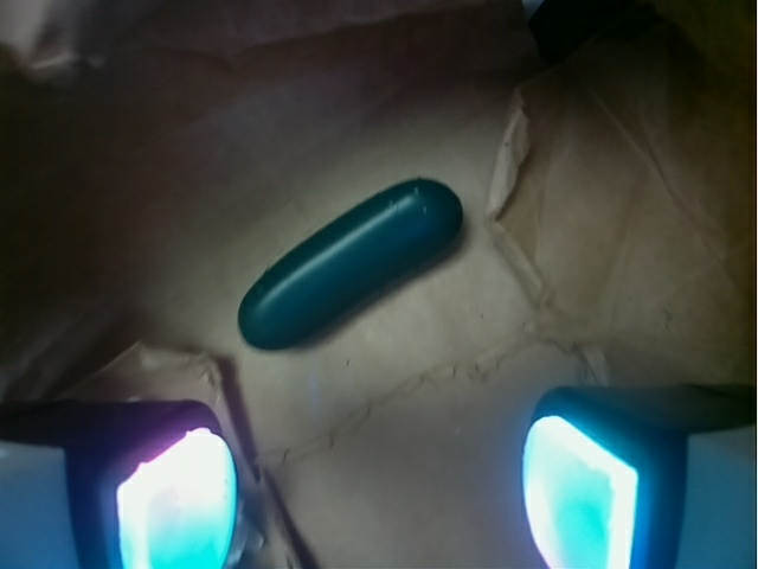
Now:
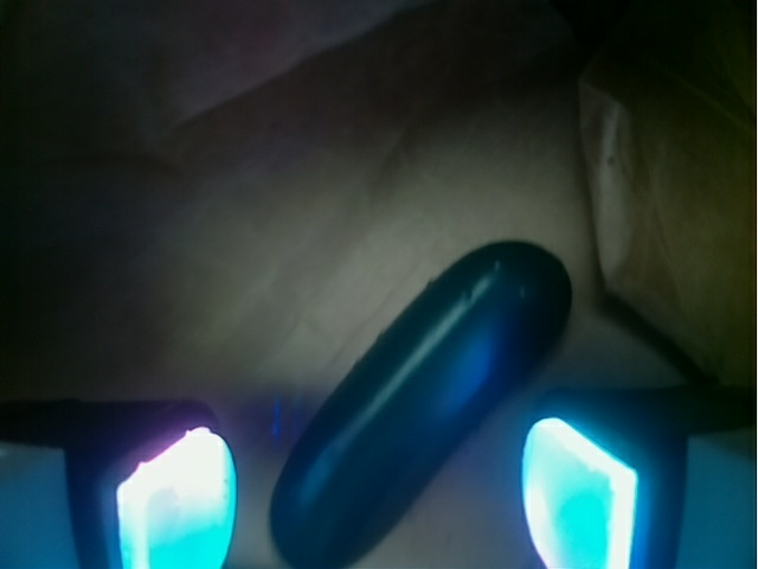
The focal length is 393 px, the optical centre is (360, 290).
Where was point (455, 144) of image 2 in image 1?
[427, 107]
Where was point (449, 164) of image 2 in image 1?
[418, 121]
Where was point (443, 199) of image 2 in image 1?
[405, 145]
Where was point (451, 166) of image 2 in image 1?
[419, 123]
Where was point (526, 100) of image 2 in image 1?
[488, 90]
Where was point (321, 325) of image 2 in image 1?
[295, 210]
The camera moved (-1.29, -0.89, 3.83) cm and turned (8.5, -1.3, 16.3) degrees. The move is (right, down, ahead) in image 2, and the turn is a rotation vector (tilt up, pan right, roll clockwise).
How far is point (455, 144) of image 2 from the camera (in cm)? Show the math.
Match in image 1: (427, 107)
Lens distortion: small
With the camera's turn undone = (427, 107) rotated by (-8.5, 1.3, -16.3) degrees = (389, 161)
Disparity in x = 389 - 455 = -66 px
Pixels from centre = 389 - 360 = 29 px
Depth = (focal length * move right - pixels from centre * move ahead) / disparity = (393 * (-1.29) - 29 * 3.83) / (-66) = (-506.97 - 111.07) / (-66) = -618.04 / (-66) = 9.4 cm
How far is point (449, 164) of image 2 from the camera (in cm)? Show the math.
Match in image 1: (418, 121)
Lens distortion: small
With the camera's turn undone = (418, 121) rotated by (-8.5, 1.3, -16.3) degrees = (384, 175)
Disparity in x = 384 - 449 = -65 px
Pixels from centre = 384 - 360 = 24 px
Depth = (focal length * move right - pixels from centre * move ahead) / disparity = (393 * (-1.29) - 24 * 3.83) / (-65) = (-506.97 - 91.92) / (-65) = -598.89 / (-65) = 9.2 cm
